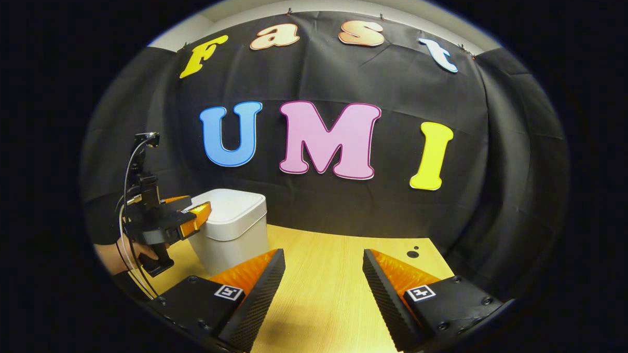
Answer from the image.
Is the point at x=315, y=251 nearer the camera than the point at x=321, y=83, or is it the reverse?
the point at x=321, y=83

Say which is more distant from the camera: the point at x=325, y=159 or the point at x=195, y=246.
the point at x=325, y=159

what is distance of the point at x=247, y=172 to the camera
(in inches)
approx. 26.0 in

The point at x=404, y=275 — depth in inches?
approx. 3.2 in

